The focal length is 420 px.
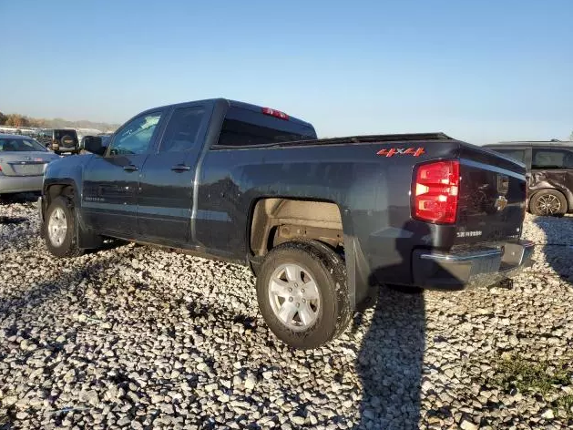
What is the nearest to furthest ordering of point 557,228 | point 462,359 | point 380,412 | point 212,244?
1. point 380,412
2. point 462,359
3. point 212,244
4. point 557,228

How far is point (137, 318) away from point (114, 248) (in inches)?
113

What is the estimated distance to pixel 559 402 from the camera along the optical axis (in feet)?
8.66

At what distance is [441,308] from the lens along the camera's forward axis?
418 centimetres

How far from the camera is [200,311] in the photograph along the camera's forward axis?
4042mm

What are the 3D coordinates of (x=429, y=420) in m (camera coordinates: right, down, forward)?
(0.84, 1.20, 2.46)

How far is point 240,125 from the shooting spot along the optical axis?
4.39m

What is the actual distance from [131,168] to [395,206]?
319 cm

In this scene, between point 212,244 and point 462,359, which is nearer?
point 462,359

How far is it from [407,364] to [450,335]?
0.70 meters

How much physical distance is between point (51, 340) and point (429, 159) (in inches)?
125

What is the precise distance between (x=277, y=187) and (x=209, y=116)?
1.38m

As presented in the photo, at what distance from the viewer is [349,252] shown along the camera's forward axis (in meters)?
2.96

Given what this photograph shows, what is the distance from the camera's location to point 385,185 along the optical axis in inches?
109

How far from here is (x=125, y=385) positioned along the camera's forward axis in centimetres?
272

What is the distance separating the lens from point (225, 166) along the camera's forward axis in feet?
12.3

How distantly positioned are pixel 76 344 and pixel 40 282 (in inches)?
75.5

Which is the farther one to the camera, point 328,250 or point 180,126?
point 180,126

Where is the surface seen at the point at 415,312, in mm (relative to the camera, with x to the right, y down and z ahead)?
(1254, 949, 4080)

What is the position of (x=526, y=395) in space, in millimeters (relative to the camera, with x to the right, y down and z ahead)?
(1544, 1165, 2714)

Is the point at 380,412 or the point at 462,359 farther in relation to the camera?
the point at 462,359

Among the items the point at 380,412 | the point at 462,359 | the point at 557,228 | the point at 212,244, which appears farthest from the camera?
the point at 557,228

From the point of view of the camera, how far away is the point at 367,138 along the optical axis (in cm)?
311
